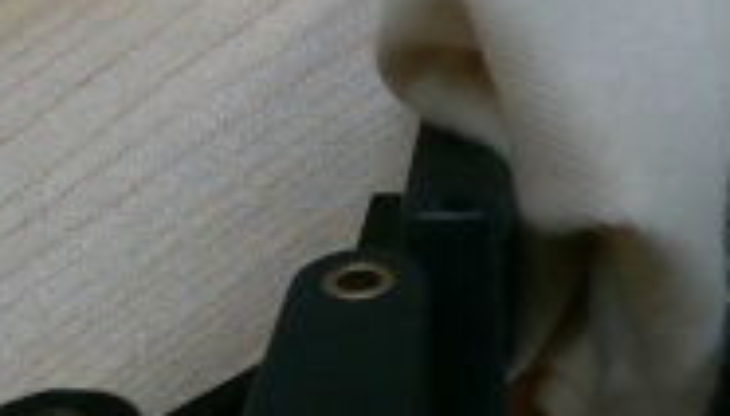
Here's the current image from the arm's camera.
Which is closer to the camera if you compare the surface at (115, 319) and the surface at (492, 209)?
surface at (492, 209)
Which is closer to the camera if you compare the surface at (178, 1) and the surface at (598, 151)?
surface at (598, 151)
Which is closer to the camera if you compare the cloth at (582, 45) and the surface at (308, 45)?
cloth at (582, 45)
From this vantage point, how far off is the surface at (445, 308), in inches? Leave out the unit.
3.0
How much distance lies between the surface at (308, 45) and the cloth at (582, 45), point to point, in inches? Leave out the unit.
2.2
In this picture, how far from the camera is the surface at (508, 343), in inches? Leave out the unit.
3.3
